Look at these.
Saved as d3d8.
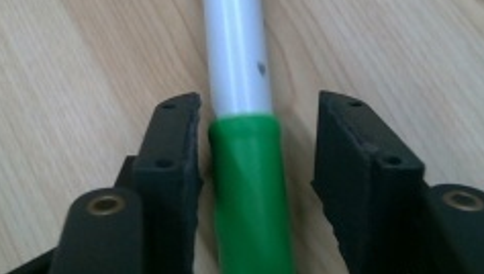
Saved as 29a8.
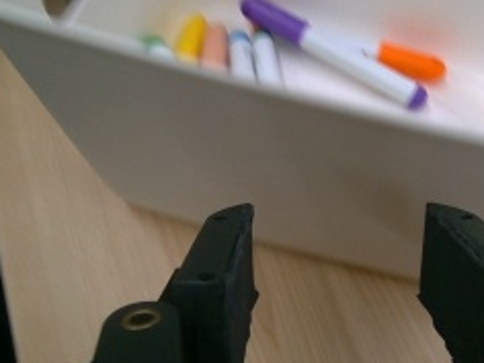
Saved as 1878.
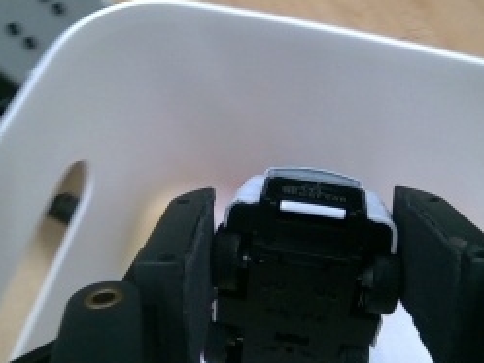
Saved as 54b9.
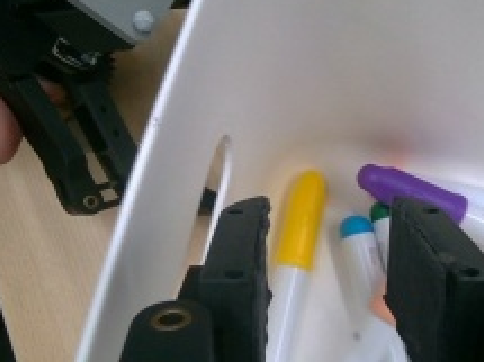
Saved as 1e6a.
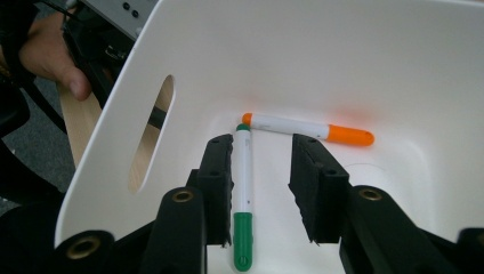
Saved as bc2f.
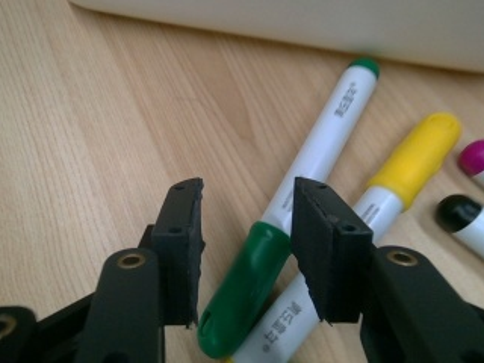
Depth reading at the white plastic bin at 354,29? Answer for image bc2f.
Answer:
139mm
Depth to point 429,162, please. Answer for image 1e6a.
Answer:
248mm
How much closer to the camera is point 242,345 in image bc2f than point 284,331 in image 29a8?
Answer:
120mm
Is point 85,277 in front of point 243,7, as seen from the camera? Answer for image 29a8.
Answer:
Yes
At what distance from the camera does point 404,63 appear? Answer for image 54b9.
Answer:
166mm
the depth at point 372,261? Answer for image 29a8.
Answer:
224mm
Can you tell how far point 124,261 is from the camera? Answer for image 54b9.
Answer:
94mm
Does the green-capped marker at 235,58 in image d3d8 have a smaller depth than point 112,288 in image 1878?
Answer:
No
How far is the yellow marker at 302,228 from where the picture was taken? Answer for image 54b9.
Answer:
217mm
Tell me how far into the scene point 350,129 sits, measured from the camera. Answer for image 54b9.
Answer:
209mm
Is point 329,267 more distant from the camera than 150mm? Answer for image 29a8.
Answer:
Yes
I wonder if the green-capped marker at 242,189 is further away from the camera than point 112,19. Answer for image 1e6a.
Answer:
Yes
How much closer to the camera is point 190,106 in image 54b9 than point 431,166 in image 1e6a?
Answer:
133mm
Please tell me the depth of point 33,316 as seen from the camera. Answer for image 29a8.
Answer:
241mm
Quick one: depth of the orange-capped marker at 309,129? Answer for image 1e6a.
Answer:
262mm
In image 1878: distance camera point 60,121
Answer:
149mm
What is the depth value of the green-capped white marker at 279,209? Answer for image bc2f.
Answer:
115mm
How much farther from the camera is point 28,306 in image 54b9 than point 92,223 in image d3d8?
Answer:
173mm
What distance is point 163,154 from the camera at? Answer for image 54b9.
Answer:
102mm
